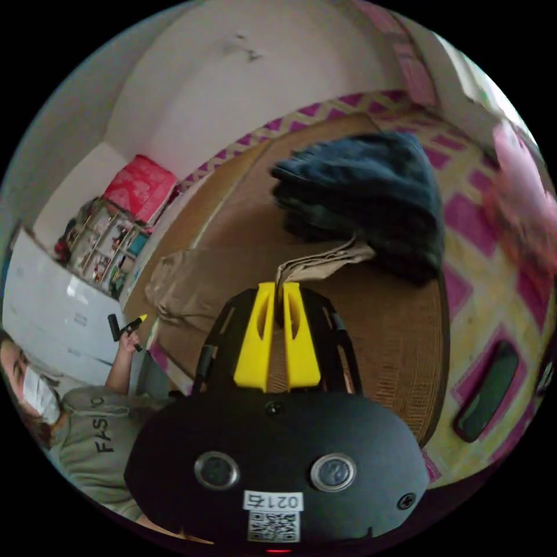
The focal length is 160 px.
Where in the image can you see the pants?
(313, 261)

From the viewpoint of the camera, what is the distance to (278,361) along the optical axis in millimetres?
319

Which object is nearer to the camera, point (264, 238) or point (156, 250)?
point (264, 238)

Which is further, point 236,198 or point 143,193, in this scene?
point 143,193

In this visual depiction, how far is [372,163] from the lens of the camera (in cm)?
24.2

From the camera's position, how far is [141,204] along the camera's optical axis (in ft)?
5.73

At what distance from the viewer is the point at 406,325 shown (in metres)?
0.24

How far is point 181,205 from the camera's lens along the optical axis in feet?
5.34

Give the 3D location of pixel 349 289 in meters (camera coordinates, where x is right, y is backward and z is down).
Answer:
(0.143, -0.324, 0.012)

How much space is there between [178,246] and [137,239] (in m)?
2.01

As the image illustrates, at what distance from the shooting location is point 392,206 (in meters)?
0.22

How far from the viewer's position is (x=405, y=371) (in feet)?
0.69

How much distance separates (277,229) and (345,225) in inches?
10.84

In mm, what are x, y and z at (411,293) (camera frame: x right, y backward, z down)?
(253, -259, 18)

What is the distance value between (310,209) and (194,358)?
520mm

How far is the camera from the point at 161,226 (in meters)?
1.75

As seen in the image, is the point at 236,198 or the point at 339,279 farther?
the point at 236,198

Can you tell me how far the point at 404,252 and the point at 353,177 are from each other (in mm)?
163
